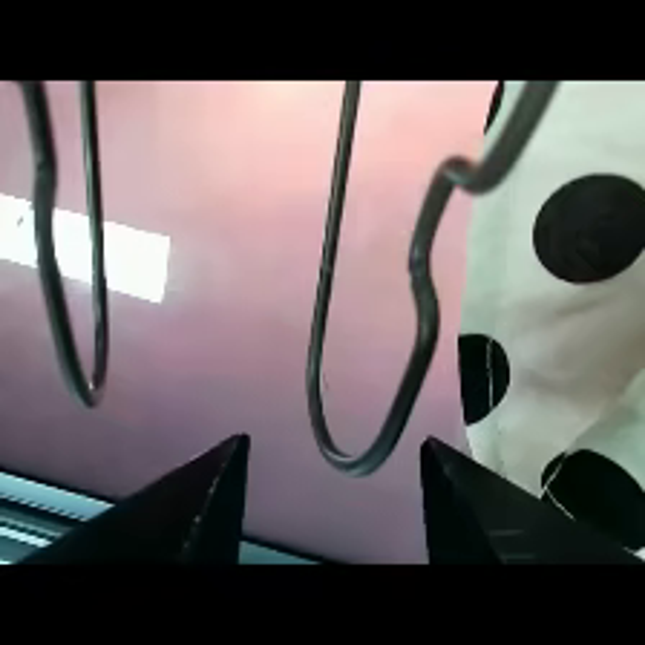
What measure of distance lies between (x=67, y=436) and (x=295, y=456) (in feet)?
0.30

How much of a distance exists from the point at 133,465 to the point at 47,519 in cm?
5.5

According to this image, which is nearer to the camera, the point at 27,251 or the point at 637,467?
the point at 637,467

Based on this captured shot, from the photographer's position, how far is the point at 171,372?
0.24 meters

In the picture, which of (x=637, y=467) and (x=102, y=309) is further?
(x=102, y=309)

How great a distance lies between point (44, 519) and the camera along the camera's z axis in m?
0.28

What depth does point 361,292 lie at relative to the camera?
0.687 ft

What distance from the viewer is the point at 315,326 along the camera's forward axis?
219 millimetres

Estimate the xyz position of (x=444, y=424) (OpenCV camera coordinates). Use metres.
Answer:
(0.046, 0.029, 0.219)

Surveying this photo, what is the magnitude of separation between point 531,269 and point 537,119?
1.50 inches

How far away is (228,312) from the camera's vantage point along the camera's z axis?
0.22 m

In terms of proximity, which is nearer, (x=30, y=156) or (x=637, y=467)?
(x=637, y=467)

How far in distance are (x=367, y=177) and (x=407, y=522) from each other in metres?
0.12

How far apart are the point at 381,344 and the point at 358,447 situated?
0.04 meters

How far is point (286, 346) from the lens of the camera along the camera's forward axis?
0.735ft

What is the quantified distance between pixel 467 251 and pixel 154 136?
0.324 feet

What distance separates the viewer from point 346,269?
0.681 ft

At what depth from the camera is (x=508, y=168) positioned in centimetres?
17.7

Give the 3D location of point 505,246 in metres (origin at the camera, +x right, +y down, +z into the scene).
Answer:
(0.054, -0.023, 0.183)

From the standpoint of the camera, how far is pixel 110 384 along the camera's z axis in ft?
0.81

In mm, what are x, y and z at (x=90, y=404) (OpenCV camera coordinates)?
(-78, 26, 255)
